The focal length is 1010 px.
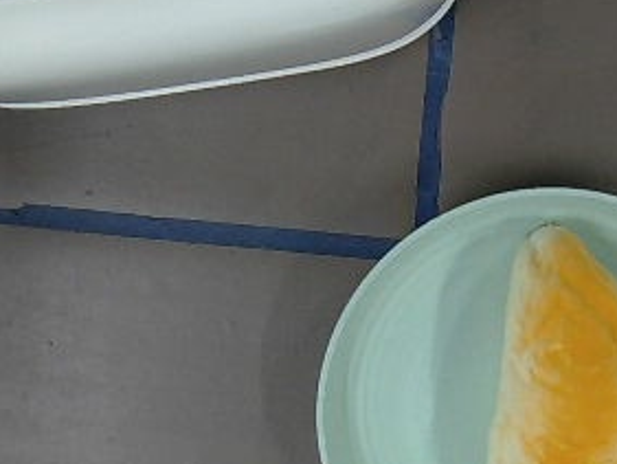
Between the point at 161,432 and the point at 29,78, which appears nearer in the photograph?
the point at 29,78

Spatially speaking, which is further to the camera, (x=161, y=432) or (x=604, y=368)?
(x=161, y=432)

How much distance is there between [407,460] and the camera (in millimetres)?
453

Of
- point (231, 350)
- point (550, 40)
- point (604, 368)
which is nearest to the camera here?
point (604, 368)

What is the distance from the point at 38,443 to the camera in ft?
1.56

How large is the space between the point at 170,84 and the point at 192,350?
0.13 metres

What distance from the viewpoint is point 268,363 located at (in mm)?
461

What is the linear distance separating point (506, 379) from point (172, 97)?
0.19 m

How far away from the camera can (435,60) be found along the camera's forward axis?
1.441ft

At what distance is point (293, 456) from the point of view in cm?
46.6

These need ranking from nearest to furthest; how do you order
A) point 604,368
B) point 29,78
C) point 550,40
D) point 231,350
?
point 29,78 → point 604,368 → point 550,40 → point 231,350

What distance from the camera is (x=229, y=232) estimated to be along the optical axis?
456 mm

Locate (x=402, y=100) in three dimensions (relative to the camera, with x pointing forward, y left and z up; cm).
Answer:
(44.2, -4.1, 5.7)

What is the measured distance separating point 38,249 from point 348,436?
15.9cm

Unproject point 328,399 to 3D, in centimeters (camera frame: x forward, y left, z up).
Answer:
(44.0, -0.8, -7.3)

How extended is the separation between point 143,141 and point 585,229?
19.4cm

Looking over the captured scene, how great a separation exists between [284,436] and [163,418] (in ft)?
0.18

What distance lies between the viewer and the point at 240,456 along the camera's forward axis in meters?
0.47

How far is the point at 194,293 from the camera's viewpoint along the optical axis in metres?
0.46

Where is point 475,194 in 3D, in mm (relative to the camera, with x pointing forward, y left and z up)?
(444, -73, 17)

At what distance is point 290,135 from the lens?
0.45m

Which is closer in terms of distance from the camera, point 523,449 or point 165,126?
point 523,449
